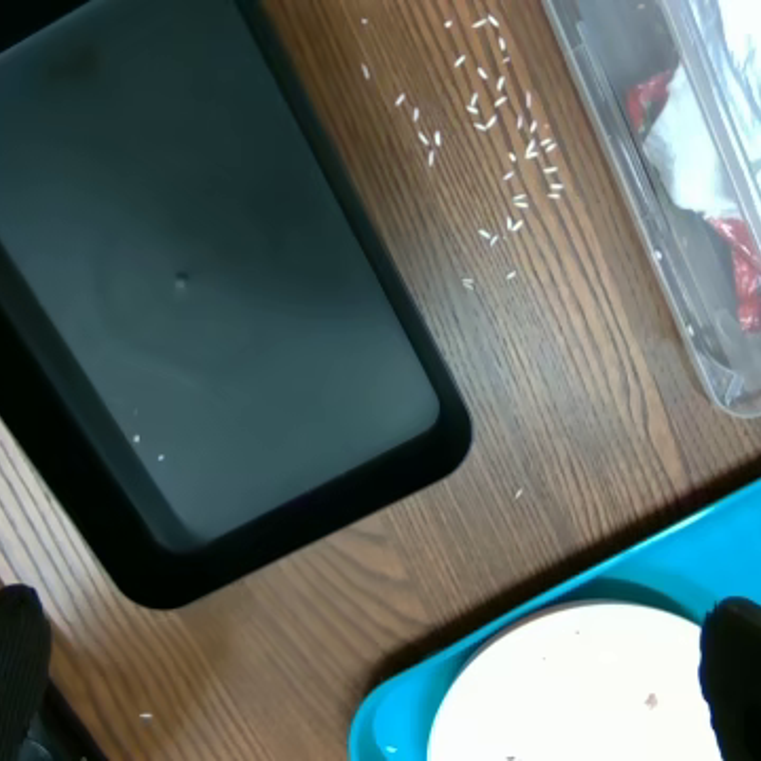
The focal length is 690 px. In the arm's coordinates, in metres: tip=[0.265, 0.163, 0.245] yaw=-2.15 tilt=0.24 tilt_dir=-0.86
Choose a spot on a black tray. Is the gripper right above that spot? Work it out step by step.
Black tray: pixel (322, 377)
Spot straight below the gripper: (344, 339)
Error right in the image: about -0.011 m
Error up in the image: about -0.019 m
Image right, in the arm's axes = (cos(yaw), sin(yaw)) = (cos(-2.15), sin(-2.15)) = (-0.547, -0.837)
Image up, in the arm's axes = (-sin(yaw), cos(yaw)) = (0.837, -0.547)
Move = error right * image right + error up * image up = -0.011 * (-0.547, -0.837) + (-0.019) * (0.837, -0.547) = (-0.010, 0.020) m
Goal = tip + move = (0.265, 0.163) + (-0.010, 0.020) = (0.255, 0.183) m
Distance to move = sqrt((-0.010)^2 + 0.020^2) = 0.022 m
Lined up (within 0.02 m)? 0.022 >= 0.02, so no
